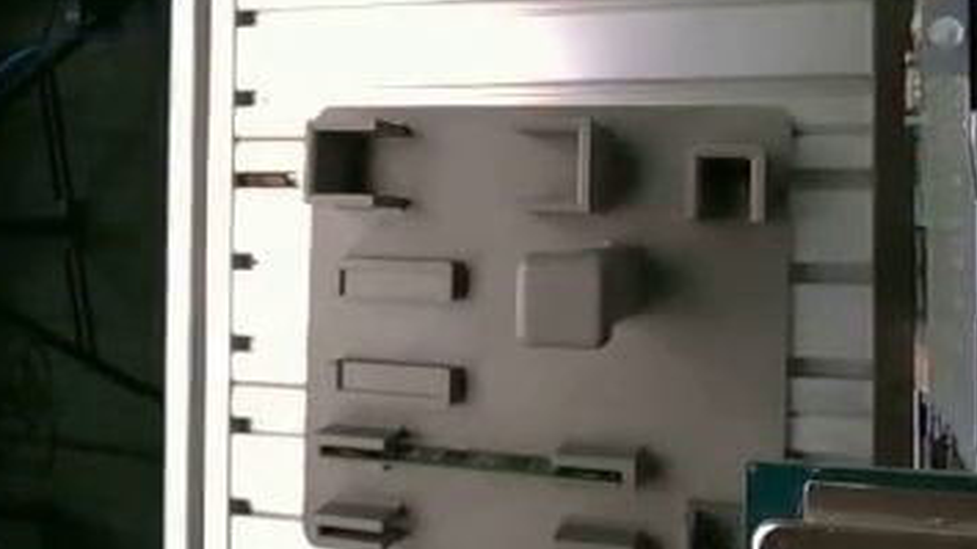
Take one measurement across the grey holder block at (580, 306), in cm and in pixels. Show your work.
True span ≈ 2.8 cm
Opposite edges: (580, 249), (580, 348)
Span in pixels = 348 - 249 = 99 px
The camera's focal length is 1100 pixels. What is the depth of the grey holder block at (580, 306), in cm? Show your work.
Depth = focal length * true span / span in pixels = 1100 * 2.8 / 99 = 31.1 cm
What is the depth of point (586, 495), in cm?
40.0
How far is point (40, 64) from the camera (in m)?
1.53
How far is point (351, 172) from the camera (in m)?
0.42
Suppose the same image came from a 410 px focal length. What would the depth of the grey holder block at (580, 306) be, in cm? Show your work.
Depth = focal length * true span / span in pixels = 410 * 2.8 / 99 = 11.6 cm
